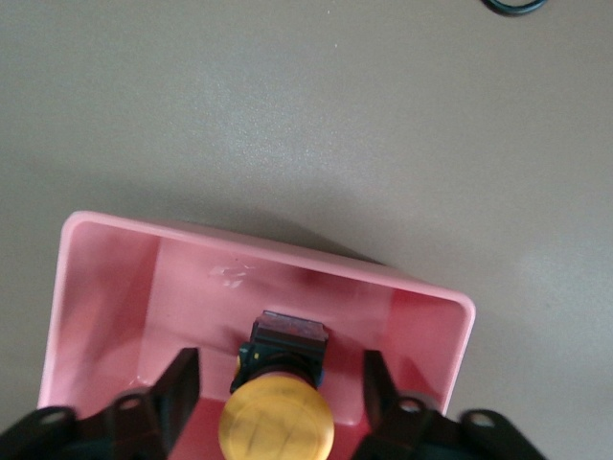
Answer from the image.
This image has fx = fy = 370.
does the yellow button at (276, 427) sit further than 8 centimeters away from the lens Yes.
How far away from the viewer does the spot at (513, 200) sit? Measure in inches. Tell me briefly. Looking through the camera, the spot at (513, 200) is about 8 inches away.
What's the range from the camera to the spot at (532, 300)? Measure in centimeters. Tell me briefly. In camera coordinates, the spot at (532, 300) has a depth of 21 centimeters.
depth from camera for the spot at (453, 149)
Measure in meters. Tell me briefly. Looking through the camera, the spot at (453, 149) is about 0.20 meters away.
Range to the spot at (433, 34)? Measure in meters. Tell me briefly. The range from the camera to the spot at (433, 34) is 0.19 meters.
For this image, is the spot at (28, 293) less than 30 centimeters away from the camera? Yes.
